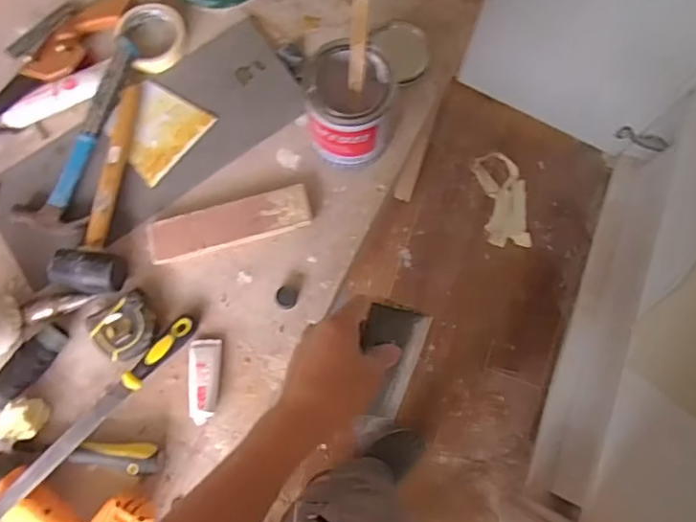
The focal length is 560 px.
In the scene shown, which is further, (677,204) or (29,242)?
(677,204)

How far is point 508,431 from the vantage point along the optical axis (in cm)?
140.6

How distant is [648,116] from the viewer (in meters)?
1.336

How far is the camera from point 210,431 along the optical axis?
651 millimetres

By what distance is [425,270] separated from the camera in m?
1.475

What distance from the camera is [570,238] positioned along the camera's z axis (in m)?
1.487

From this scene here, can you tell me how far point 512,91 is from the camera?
1542 millimetres

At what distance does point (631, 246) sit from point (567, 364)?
1.088 feet

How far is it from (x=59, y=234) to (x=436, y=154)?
1.171m

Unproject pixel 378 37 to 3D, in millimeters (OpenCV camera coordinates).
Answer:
(40, -295, 740)

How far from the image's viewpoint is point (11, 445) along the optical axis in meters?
0.636

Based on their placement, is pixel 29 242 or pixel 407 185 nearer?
pixel 29 242

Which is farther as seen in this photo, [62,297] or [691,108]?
[691,108]

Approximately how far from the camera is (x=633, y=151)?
140.6cm

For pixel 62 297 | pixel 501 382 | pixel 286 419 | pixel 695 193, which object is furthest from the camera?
pixel 501 382

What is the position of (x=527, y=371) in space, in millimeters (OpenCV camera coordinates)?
(453, 277, 1426)

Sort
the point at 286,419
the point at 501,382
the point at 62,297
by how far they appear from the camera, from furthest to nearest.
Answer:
the point at 501,382
the point at 62,297
the point at 286,419

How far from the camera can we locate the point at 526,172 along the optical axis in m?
1.595

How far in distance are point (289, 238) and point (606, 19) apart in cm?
104.7

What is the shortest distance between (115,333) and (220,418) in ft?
0.516

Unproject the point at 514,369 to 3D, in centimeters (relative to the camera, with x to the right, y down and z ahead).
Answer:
(41.5, 27.0, 141.1)

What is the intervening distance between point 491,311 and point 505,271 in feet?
0.402

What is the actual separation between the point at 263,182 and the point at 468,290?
2.829 ft
